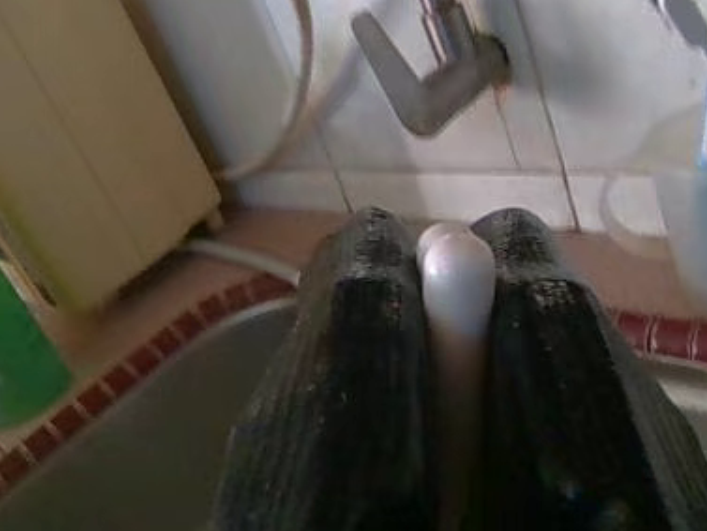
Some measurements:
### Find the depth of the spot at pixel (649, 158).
About 12.5 in from the camera.

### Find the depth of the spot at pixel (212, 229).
About 25.0 in from the camera.

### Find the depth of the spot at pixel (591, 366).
About 2.5 in from the camera.

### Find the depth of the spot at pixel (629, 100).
About 14.5 in from the camera.

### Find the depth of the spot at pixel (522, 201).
About 17.9 in from the camera.

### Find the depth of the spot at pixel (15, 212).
About 20.1 in from the camera.

